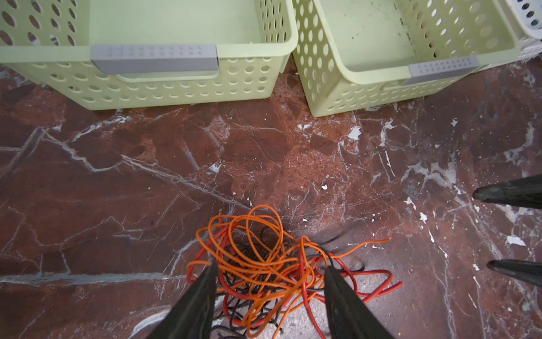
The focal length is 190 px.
Relative to the jaws, the side-to-side position of the pale green perforated plastic basket located at (51, 32) is 18.6 centimetres to the left.
In the photo, the marble located at (113, 182) is found to the left of the gripper.
The camera is separated from the pale green perforated plastic basket located at (51, 32) by 16.4 centimetres.
The approach depth from the fingertips to the marble located at (113, 182) is about 10.0 centimetres.
